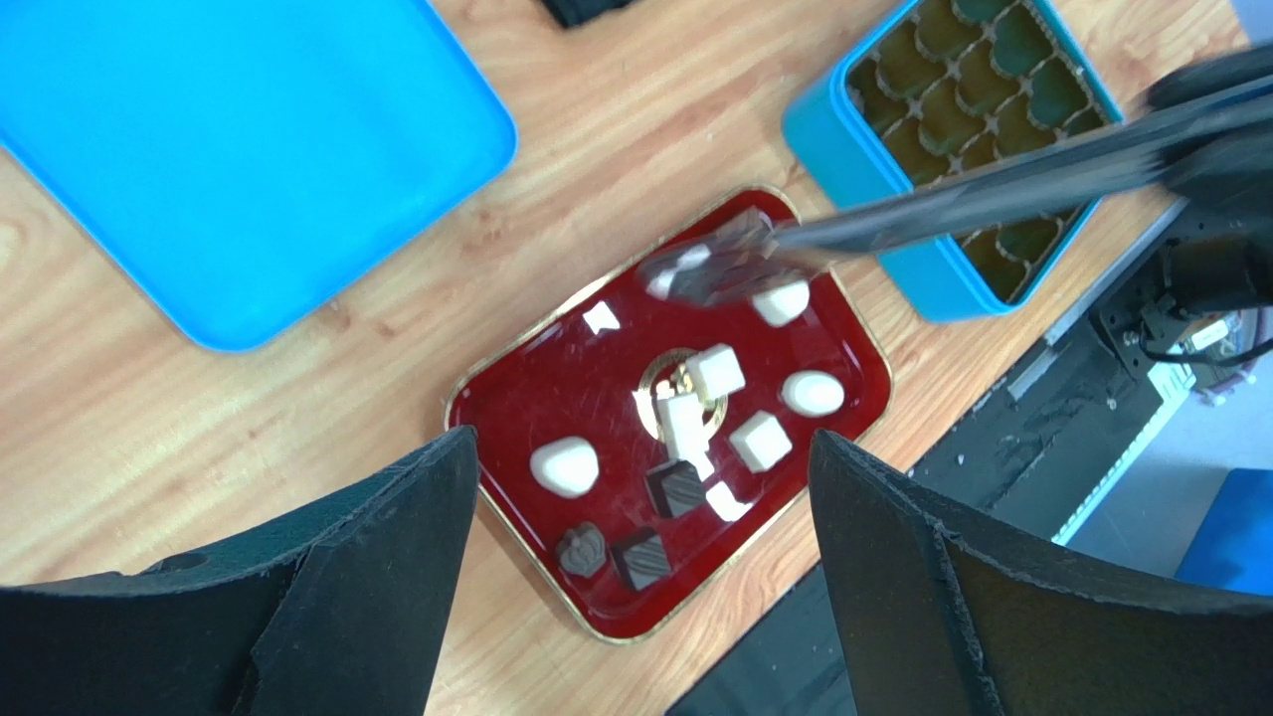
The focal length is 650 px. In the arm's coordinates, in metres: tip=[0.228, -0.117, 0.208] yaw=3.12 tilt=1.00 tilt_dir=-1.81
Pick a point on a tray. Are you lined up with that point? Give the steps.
Tray: pixel (524, 397)
Spot straight below the gripper: (520, 430)
Gap right in the image ≈ 0.003 m
Gap up in the image ≈ 0.018 m
Image right, in the arm's axes = (cos(yaw), sin(yaw)) = (cos(3.12), sin(3.12)) = (-1.000, 0.022)
Image up, in the arm's axes = (-sin(yaw), cos(yaw)) = (-0.022, -1.000)
Move = gap right × image right + gap up × image up = 0.003 × (-1.000, 0.022) + 0.018 × (-0.022, -1.000) = (-0.003, -0.018) m
New position = tip + move = (0.228, -0.117) + (-0.003, -0.018) = (0.225, -0.135) m
Length of the move = √((-0.003)² + (-0.018)²) = 0.018 m
Lined up (within 0.02 m)? 0.018 < 0.02, so yes
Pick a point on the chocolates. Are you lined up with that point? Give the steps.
Chocolates: pixel (760, 442)
Spot straight below the gripper: (520, 430)
Gap right in the image ≈ 0.135 m
Gap up in the image ≈ -0.005 m
Image right, in the arm's axes = (cos(yaw), sin(yaw)) = (cos(3.12), sin(3.12)) = (-1.000, 0.022)
Image up, in the arm's axes = (-sin(yaw), cos(yaw)) = (-0.022, -1.000)
Move = gap right × image right + gap up × image up = 0.135 × (-1.000, 0.022) + (-0.005) × (-0.022, -1.000) = (-0.135, 0.008) m
New position = tip + move = (0.228, -0.117) + (-0.135, 0.008) = (0.093, -0.109) m
Length of the move = √((-0.135)² + 0.008²) = 0.135 m
Lined up (within 0.02 m)? 0.135 ≥ 0.02, so no
